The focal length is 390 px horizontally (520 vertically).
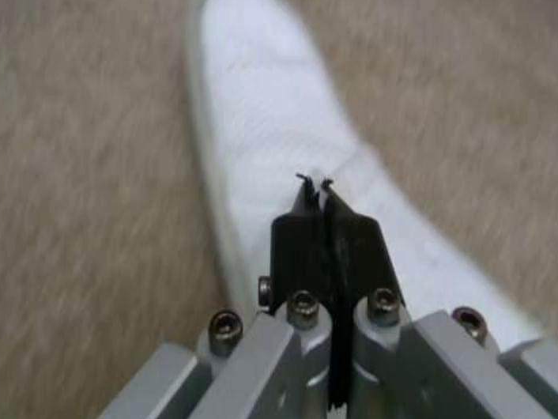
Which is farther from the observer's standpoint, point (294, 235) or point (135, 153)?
point (135, 153)

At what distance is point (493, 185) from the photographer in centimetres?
23.5

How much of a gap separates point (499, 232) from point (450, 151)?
0.05m

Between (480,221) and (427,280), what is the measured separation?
69 mm

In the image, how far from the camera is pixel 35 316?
11.8 centimetres

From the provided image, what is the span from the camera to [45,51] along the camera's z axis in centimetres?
19.3

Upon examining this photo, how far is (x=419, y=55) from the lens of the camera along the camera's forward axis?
320 mm

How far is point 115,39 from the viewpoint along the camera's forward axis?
0.22 metres

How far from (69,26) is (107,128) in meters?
0.07

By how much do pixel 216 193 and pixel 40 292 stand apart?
6.8cm

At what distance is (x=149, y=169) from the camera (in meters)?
0.17

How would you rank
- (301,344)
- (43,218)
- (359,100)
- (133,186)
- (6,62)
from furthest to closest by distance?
(359,100), (6,62), (133,186), (43,218), (301,344)

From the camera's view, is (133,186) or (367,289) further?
(133,186)

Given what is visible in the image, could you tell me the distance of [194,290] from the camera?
139 millimetres

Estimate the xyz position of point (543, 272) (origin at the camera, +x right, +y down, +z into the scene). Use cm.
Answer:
(13.9, 2.5, 19.8)

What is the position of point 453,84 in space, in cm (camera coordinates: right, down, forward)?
(13.9, -7.5, 30.3)

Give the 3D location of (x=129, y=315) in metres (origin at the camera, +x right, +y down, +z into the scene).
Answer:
(-0.049, 0.026, 0.127)

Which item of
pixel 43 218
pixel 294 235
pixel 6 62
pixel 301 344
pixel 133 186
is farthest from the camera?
pixel 6 62

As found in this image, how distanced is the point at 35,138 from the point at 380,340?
15.0 centimetres

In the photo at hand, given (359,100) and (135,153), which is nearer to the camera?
(135,153)

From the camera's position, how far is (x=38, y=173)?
0.15 m

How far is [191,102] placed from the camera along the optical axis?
0.636 feet

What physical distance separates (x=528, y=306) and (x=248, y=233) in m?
0.14
